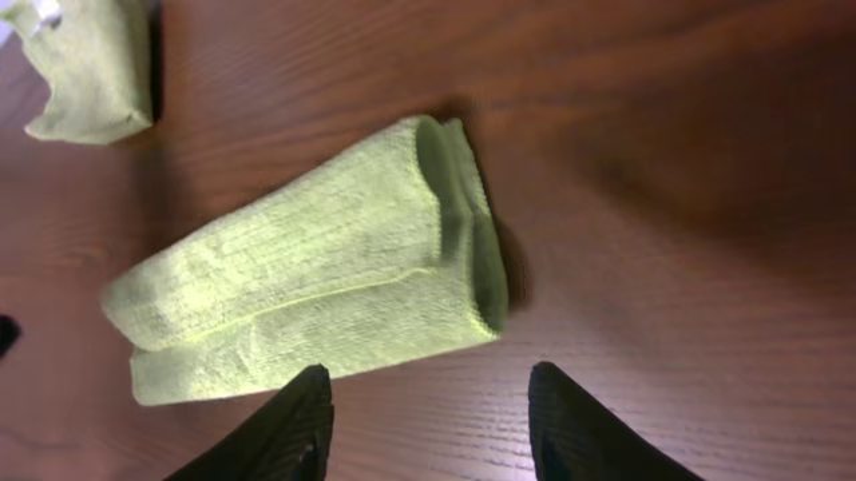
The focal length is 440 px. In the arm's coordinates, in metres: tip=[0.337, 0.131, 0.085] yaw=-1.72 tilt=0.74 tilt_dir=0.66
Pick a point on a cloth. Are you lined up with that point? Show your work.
Cloth: pixel (343, 278)
Spot straight below the gripper: (556, 336)
Offset right in the picture ≈ -0.096 m
Offset up in the picture ≈ 0.021 m
Picture right, in the arm's axes = (cos(yaw), sin(yaw)) = (cos(-1.72), sin(-1.72)) = (-0.149, -0.989)
Picture up, in the arm's axes = (-sin(yaw), cos(yaw)) = (0.989, -0.149)
Move = offset right · picture right + offset up · picture up = -0.096 · (-0.149, -0.989) + 0.021 · (0.989, -0.149) = (0.035, 0.092) m
Target = tip + move = (0.337, 0.131) + (0.035, 0.092) = (0.372, 0.223) m
Distance to move = √(0.035² + 0.092²) = 0.098 m
Lined up (within 0.02 m)? 0.098 ≥ 0.02, so no
